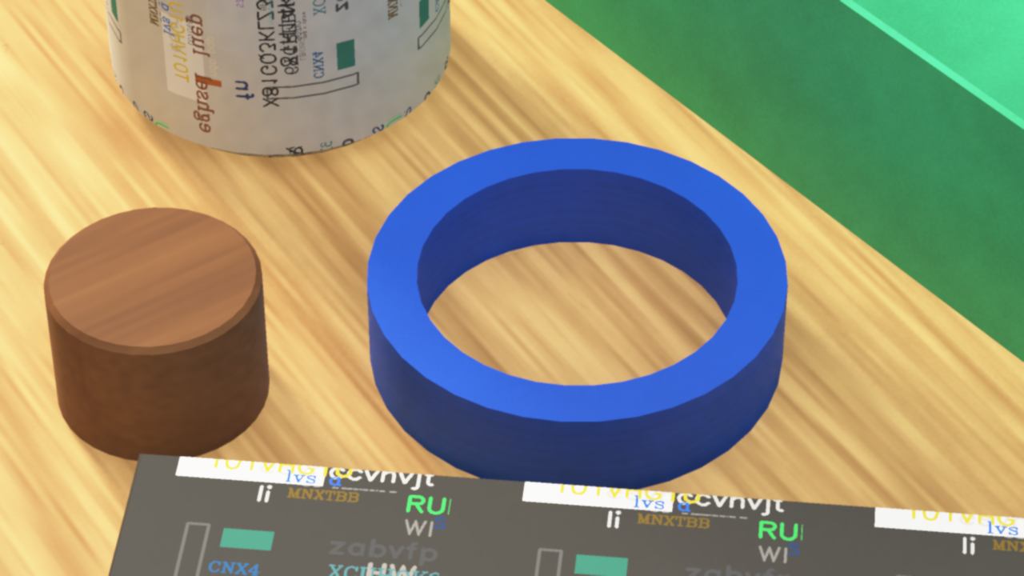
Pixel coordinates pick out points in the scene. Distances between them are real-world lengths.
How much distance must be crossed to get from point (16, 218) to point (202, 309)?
0.323ft

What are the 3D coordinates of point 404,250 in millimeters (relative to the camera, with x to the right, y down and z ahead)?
(-26, -9, 813)

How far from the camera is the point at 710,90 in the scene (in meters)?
0.877

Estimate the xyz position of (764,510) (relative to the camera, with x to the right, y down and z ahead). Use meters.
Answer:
(0.054, 0.047, 0.727)

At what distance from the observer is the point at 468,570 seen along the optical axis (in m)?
0.714

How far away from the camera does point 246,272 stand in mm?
788

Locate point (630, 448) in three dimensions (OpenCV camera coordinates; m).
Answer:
(0.027, 0.037, 0.778)

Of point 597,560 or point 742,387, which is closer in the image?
point 597,560

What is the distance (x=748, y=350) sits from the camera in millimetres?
788

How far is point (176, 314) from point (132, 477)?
0.042 metres

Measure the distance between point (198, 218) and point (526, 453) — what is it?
97 millimetres

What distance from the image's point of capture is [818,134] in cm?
84.6

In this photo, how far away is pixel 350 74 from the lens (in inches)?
33.68

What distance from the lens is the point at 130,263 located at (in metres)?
0.790

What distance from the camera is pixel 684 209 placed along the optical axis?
83.0 cm

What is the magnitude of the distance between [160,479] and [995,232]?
0.210 metres

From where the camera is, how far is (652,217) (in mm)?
839

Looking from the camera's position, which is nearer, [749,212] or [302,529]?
[302,529]

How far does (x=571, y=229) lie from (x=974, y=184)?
105 millimetres

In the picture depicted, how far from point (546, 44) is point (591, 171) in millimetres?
83
